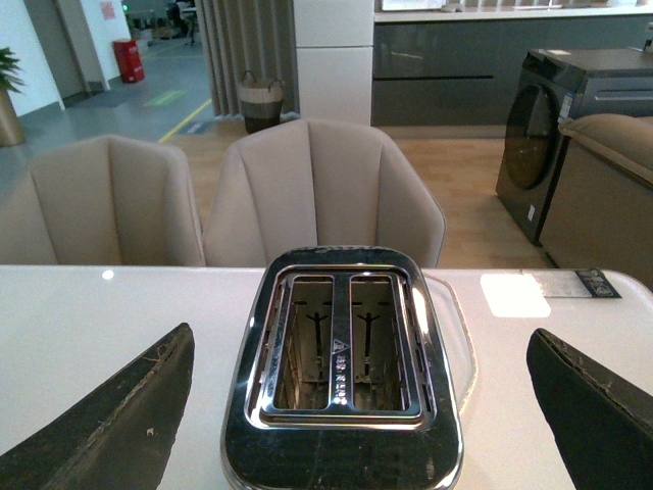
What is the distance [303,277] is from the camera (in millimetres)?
391

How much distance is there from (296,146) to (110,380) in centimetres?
84.6

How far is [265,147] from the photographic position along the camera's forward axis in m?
0.86

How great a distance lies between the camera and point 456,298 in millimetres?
636

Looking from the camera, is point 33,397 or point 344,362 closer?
point 344,362

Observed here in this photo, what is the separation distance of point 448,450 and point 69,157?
2.981 feet

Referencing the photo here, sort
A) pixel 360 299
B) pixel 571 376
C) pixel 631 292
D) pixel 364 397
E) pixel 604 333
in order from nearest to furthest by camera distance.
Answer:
1. pixel 571 376
2. pixel 360 299
3. pixel 364 397
4. pixel 604 333
5. pixel 631 292

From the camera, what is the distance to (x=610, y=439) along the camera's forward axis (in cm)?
7.5

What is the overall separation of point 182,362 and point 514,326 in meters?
0.60

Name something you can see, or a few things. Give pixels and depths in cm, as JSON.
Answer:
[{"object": "toaster", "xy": [342, 357], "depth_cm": 30.0}]

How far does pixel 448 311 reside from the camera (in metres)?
0.62

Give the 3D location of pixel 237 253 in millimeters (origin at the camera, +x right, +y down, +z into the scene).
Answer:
(-180, 9, 822)

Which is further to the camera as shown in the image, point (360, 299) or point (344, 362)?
point (360, 299)

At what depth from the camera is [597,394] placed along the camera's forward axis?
7.7 cm

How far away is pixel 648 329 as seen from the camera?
588mm

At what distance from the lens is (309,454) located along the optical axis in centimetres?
24.1

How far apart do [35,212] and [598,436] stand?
1.01 meters

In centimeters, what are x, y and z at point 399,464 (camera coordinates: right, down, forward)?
(4.2, 12.5, 23.4)
